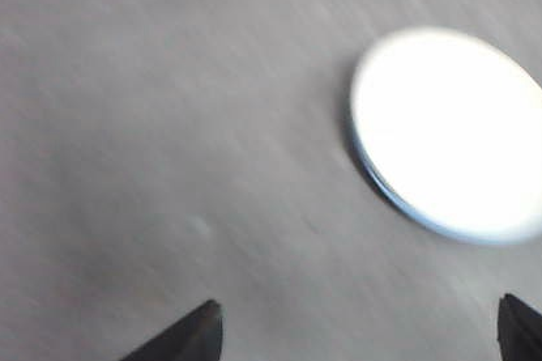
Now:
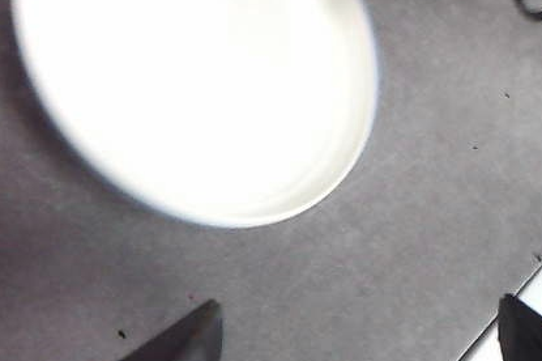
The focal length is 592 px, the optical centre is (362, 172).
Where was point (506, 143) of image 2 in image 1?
out of view
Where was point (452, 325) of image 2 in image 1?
out of view
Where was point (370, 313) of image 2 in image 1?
out of view
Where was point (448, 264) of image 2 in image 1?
out of view
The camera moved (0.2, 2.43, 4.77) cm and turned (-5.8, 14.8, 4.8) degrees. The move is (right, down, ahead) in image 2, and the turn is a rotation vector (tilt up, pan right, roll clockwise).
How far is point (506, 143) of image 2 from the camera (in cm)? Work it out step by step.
Match in image 1: out of view, so can't triangulate
Depth ~ 53.6 cm
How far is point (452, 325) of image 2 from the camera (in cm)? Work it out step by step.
Match in image 1: out of view, so can't triangulate
Depth ~ 42.9 cm
